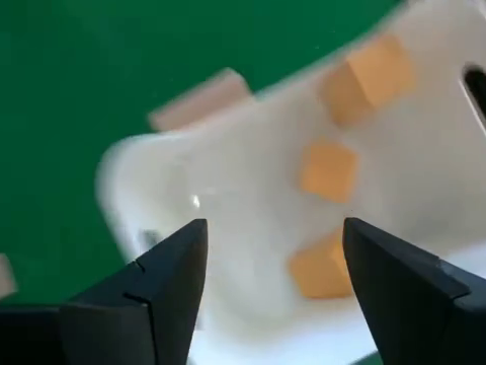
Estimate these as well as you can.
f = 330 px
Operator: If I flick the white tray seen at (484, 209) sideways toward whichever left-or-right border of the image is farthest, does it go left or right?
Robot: Left.
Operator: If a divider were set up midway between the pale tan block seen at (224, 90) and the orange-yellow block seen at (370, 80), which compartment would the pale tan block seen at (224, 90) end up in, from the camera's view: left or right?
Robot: Left.
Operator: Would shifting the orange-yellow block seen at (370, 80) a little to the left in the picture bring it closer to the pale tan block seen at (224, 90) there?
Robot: Yes.
